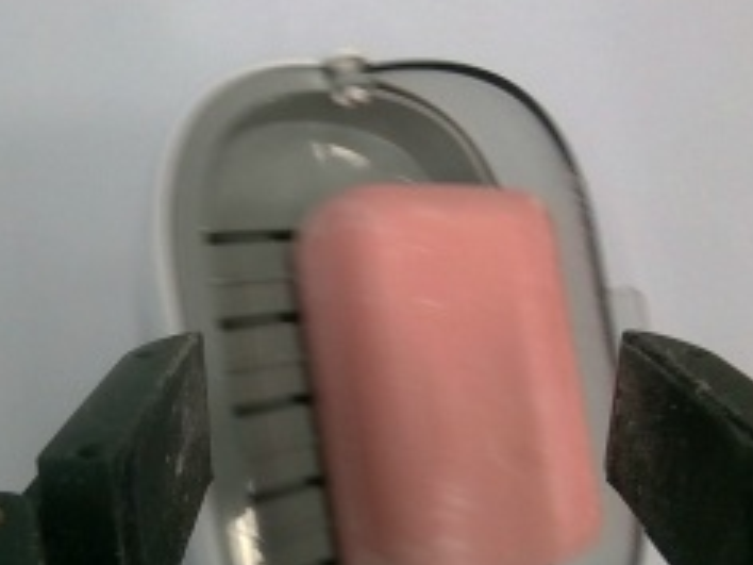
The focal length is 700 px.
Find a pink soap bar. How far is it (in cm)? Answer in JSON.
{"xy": [435, 311], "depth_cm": 12.1}
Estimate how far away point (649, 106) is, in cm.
19.4
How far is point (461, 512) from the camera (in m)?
0.119
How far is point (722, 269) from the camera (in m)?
0.193
